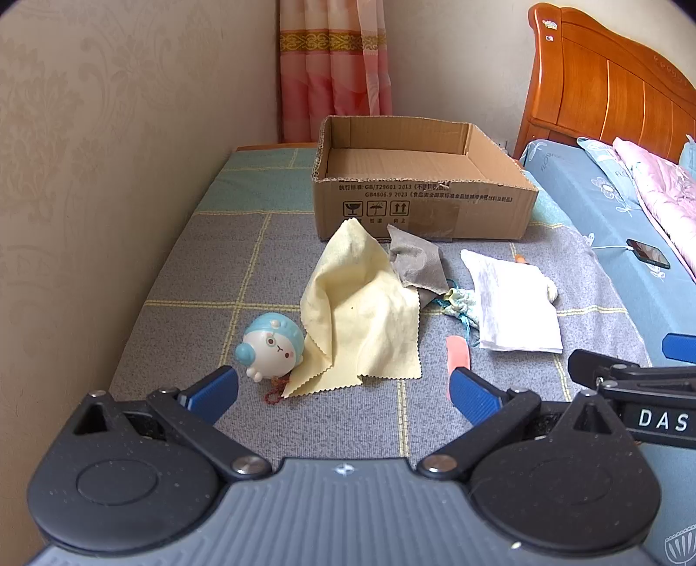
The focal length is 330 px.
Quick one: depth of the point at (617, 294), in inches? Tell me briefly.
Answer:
I'd estimate 12.1 inches.
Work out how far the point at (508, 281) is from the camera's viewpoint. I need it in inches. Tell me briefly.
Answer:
Close to 11.4 inches.
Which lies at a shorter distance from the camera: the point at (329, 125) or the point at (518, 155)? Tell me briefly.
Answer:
It looks like the point at (329, 125) is nearer.
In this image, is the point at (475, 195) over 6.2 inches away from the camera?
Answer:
yes
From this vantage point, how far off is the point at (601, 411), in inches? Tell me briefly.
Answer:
Its depth is about 2.7 inches.
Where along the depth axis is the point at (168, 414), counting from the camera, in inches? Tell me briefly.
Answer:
Somewhere near 3.0 inches.
